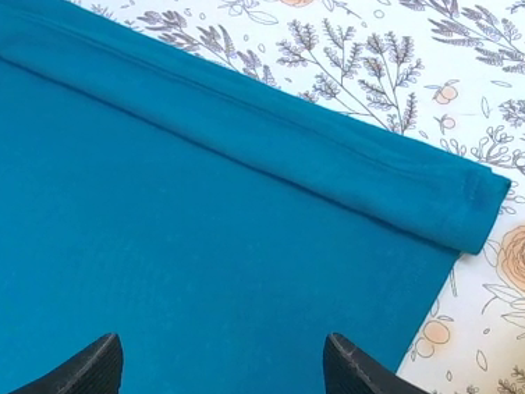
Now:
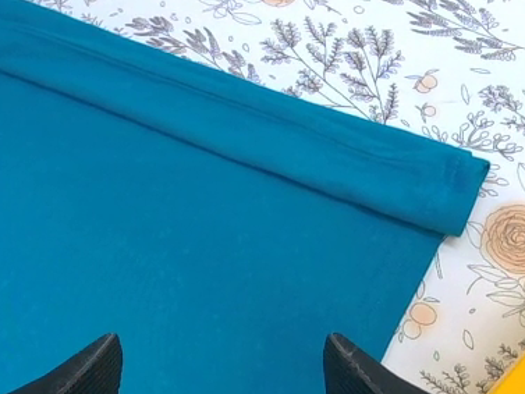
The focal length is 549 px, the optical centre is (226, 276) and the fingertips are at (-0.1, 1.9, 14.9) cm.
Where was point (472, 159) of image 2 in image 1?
[492, 176]
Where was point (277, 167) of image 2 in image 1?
[292, 175]
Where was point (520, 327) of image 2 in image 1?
out of view
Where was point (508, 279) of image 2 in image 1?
[524, 300]
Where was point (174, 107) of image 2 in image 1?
[187, 107]
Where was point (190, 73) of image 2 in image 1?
[204, 72]
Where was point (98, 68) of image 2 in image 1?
[108, 63]
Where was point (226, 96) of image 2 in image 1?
[240, 98]
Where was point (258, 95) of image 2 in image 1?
[273, 98]
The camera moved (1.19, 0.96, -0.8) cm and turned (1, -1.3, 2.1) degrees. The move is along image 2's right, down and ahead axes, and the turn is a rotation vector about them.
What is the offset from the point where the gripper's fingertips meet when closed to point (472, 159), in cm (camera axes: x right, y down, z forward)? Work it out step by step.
In image 1: (492, 176)
Lens distortion: small
Without the rotation = (492, 176) rotated by (-1, 1.3, -2.1) degrees = (503, 175)
Parallax in x = 503 - 472 = 31 px
Pixels from centre = 503 - 226 = 277 px
Depth = (focal length * move right - pixels from centre * move ahead) / parallax = (549 * 1.19 - 277 * (-0.8)) / 31 = (653.31 - (-221.6)) / 31 = 874.91 / 31 = 28.2 cm
Right of the camera ~ 12.8 cm
Down from the camera ~ -6.0 cm
Offset = (right, down, depth) - fingertips = (12.8, -6.0, 28.2) - (-0.1, 1.9, 14.9) = (12.9, -7.9, 13.3) cm
Between the fingers? no
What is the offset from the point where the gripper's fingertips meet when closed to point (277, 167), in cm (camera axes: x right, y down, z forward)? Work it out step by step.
In image 1: (292, 175)
Lens distortion: small
Without the rotation = (292, 175) rotated by (-1, 1.3, -2.1) degrees = (301, 182)
Parallax in x = 301 - 277 = 24 px
Pixels from centre = 301 - 226 = 75 px
Depth = (focal length * move right - pixels from centre * move ahead) / parallax = (549 * 1.19 - 75 * (-0.8)) / 24 = (653.31 - (-60)) / 24 = 713.31 / 24 = 29.7 cm
Right of the camera = (x - centre x) * depth / focal length = (277 - 226) * 29.7 / 549 = 2.8 cm
Down from the camera = (y - centre y) * depth / focal length = (167 - 276) * 29.7 / 549 = -5.9 cm
Offset = (right, down, depth) - fingertips = (2.8, -5.9, 29.7) - (-0.1, 1.9, 14.9) = (2.9, -7.8, 14.8) cm
Between the fingers? no
